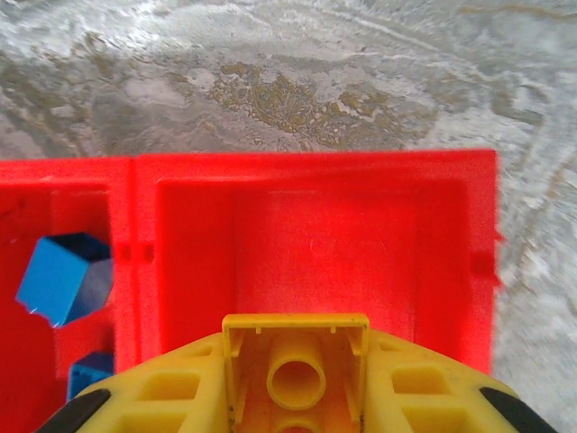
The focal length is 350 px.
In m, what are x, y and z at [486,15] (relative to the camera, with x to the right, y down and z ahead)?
(0.097, -0.099, 0.171)

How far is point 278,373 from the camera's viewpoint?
81 millimetres

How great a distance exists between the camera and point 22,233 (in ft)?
0.656

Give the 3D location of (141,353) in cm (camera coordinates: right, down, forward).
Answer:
(-5.4, 5.0, 12.7)

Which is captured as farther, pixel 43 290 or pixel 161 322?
pixel 43 290

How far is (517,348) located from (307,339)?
0.501 ft

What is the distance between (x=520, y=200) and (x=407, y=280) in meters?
0.068

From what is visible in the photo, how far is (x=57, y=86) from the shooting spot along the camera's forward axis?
218 millimetres

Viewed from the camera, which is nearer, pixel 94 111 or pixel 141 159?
pixel 141 159

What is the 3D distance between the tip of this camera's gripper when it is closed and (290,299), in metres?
0.101

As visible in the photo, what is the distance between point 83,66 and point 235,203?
0.131 meters

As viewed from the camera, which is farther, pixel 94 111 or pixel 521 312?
pixel 94 111

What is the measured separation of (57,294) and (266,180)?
0.143m

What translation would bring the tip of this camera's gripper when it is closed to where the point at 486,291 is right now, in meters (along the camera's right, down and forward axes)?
(0.058, -0.013, 0.012)

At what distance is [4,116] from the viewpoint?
8.90 inches

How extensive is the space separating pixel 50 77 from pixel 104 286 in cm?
13.6

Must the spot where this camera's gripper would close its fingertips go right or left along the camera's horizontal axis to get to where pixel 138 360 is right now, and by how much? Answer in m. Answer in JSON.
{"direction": "left", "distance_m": 0.056}

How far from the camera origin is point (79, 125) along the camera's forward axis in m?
0.216

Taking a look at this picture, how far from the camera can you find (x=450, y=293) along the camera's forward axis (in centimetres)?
11.9

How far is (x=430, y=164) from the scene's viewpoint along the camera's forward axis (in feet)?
0.350

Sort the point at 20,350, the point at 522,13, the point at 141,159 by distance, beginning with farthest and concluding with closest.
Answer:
1. the point at 20,350
2. the point at 522,13
3. the point at 141,159

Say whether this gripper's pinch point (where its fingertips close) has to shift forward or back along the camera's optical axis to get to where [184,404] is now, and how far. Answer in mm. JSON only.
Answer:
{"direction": "back", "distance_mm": 34}

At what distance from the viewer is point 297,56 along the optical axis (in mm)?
189

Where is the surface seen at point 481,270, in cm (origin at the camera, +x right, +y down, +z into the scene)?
(5.8, 1.6, 10.5)

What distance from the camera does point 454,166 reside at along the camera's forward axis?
0.105m

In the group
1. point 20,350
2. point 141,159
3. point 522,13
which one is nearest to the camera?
point 141,159

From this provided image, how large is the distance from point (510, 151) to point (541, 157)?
0.047 feet
